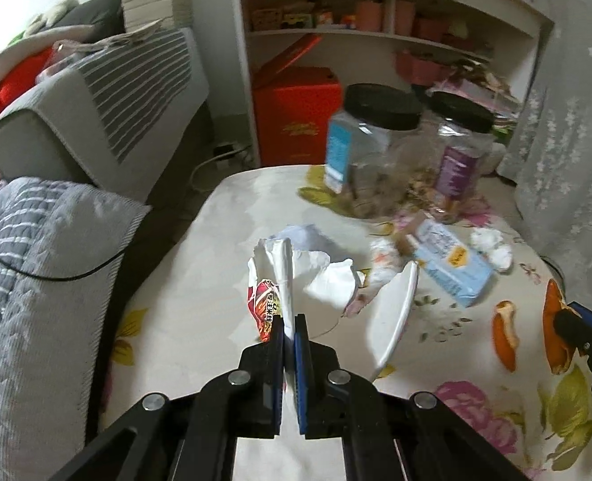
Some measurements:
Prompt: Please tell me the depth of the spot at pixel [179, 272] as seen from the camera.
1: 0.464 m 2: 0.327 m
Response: 2

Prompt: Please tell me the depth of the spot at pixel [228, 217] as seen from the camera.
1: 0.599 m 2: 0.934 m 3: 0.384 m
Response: 3

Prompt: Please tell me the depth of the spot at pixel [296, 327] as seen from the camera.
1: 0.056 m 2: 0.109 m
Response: 2

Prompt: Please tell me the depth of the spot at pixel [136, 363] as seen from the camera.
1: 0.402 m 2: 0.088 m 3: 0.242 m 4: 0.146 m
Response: 3

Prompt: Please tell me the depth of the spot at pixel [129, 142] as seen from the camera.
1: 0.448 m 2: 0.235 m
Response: 1

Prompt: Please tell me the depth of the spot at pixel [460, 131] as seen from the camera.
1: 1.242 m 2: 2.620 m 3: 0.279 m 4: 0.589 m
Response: 3

